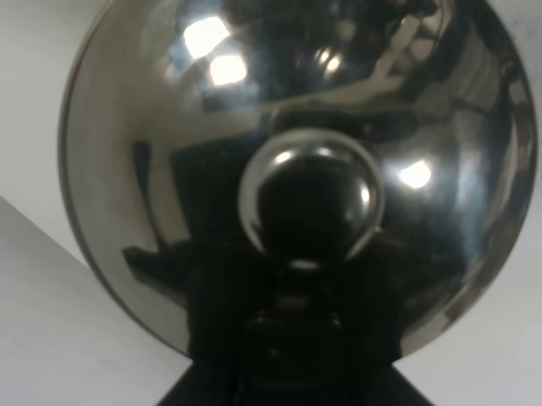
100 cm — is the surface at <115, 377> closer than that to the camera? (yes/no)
yes
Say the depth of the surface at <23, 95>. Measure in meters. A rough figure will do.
0.28
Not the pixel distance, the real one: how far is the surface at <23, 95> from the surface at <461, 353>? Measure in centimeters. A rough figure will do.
35
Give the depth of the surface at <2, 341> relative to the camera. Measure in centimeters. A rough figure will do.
40
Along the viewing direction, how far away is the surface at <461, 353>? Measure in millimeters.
400
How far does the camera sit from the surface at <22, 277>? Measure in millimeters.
419
